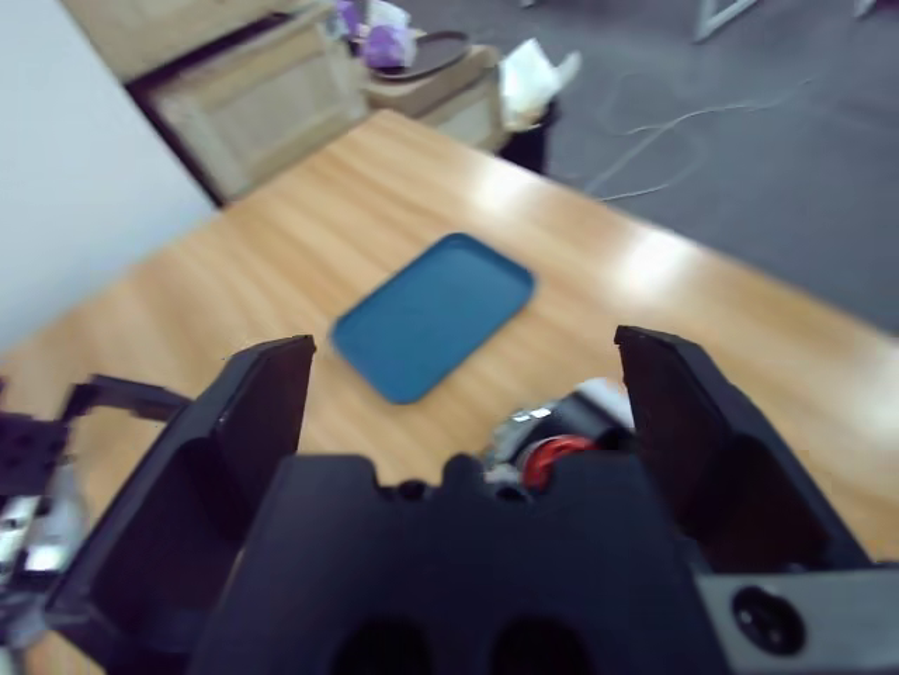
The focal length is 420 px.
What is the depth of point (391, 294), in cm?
55.6
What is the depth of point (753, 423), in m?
0.073
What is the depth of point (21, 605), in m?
0.388
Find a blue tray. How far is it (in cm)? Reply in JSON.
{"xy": [451, 298], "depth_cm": 53.4}
